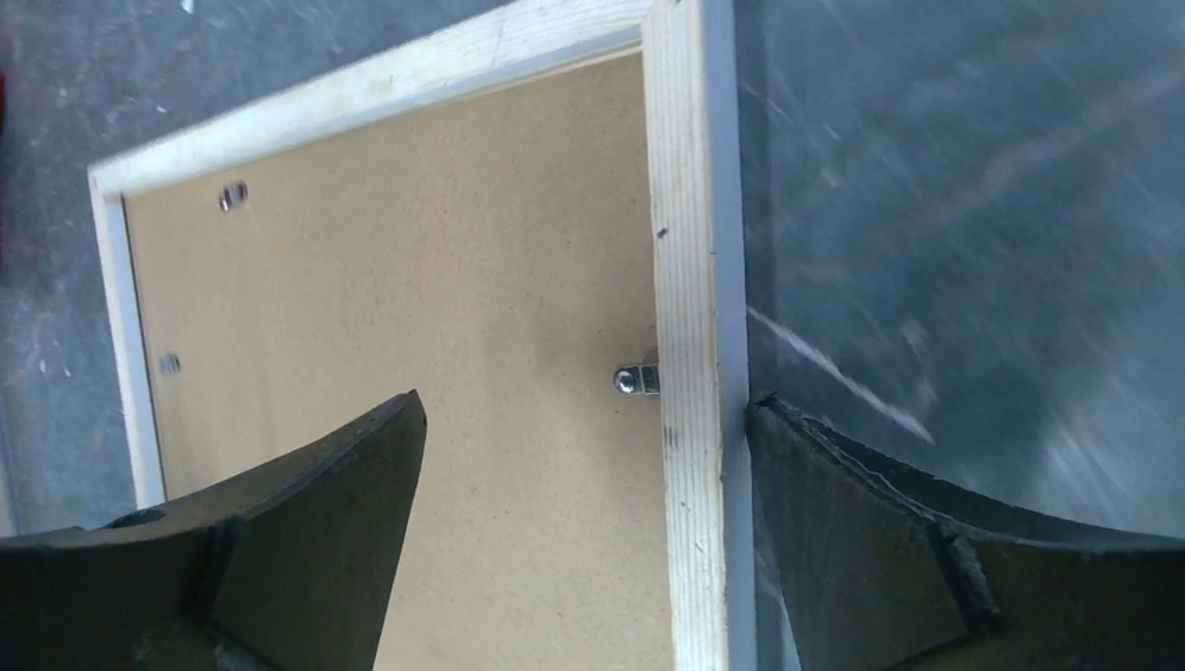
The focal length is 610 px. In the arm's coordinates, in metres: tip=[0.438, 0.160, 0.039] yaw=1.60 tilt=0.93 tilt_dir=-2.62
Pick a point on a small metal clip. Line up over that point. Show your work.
Small metal clip: at (635, 378)
Spot straight below the gripper: (626, 391)
Offset right in the image ≈ 0.002 m
Offset up in the image ≈ 0.005 m
Image right, in the arm's axes = (cos(yaw), sin(yaw)) = (cos(1.60), sin(1.60)) = (-0.029, 1.000)
Image up, in the arm's axes = (-sin(yaw), cos(yaw)) = (-1.000, -0.029)
Move = offset right × image right + offset up × image up = 0.002 × (-0.029, 1.000) + 0.005 × (-1.000, -0.029) = (-0.005, 0.002) m
New position = tip + move = (0.438, 0.160) + (-0.005, 0.002) = (0.433, 0.162) m
Length of the move = √((-0.005)² + 0.002²) = 0.005 m
Lined up before moving (within 0.02 m)? 0.005 < 0.02, so yes
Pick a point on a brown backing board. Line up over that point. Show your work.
Brown backing board: at (429, 259)
Spot straight below the gripper: (626, 391)
Offset right in the image ≈ -0.077 m
Offset up in the image ≈ 0.038 m
Image right, in the arm's axes = (cos(yaw), sin(yaw)) = (cos(1.60), sin(1.60)) = (-0.029, 1.000)
Image up, in the arm's axes = (-sin(yaw), cos(yaw)) = (-1.000, -0.029)
Move = offset right × image right + offset up × image up = -0.077 × (-0.029, 1.000) + 0.038 × (-1.000, -0.029) = (-0.036, -0.078) m
New position = tip + move = (0.438, 0.160) + (-0.036, -0.078) = (0.402, 0.082) m
Length of the move = √((-0.036)² + (-0.078)²) = 0.086 m
Lined up before moving (within 0.02 m)? 0.086 ≥ 0.02, so no
